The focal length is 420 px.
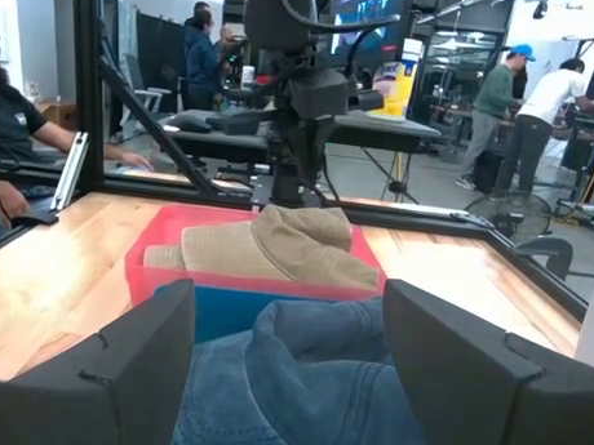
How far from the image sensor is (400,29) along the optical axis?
1073 mm

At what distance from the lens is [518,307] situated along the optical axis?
1.816ft

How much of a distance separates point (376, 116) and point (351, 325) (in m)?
0.986

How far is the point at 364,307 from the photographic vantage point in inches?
12.02

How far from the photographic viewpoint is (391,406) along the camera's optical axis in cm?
23.9

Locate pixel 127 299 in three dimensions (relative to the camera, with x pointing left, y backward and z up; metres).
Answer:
(0.183, -0.431, -0.083)

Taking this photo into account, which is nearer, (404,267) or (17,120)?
(404,267)

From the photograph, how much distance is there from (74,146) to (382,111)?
82.9cm

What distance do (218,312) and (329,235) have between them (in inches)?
6.35

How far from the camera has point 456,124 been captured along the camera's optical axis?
500.2 cm

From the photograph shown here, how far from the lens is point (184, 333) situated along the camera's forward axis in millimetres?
89

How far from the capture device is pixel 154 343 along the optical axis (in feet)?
0.231

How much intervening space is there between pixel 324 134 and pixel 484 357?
0.422 metres

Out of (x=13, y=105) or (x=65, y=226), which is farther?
(x=13, y=105)

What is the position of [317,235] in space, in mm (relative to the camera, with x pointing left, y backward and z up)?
(-20, -453, -14)

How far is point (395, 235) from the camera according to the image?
2.457 feet

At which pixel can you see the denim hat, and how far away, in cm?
(283, 379), 23.5 cm

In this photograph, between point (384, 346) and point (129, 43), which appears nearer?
point (384, 346)
